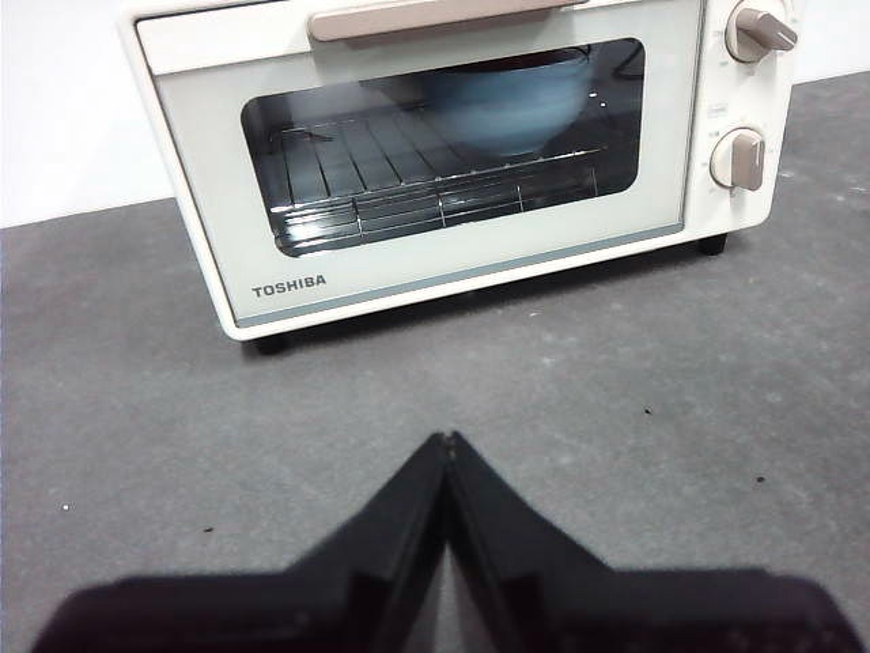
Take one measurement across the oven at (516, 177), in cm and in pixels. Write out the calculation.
Real size ≈ 36.9 cm
Endpoints: (171, 177), (775, 177)
Size in pixels = 775 − 171 = 604 px
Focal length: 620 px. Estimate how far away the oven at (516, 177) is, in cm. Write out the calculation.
Depth = focal length × real size / size in pixels = 620 × 36.9 / 604 = 37.9 cm
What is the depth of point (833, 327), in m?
0.362
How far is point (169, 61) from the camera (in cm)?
29.3
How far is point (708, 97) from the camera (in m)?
0.364
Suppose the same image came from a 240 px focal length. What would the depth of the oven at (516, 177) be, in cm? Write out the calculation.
Depth = focal length × real size / size in pixels = 240 × 36.9 / 604 = 14.7 cm
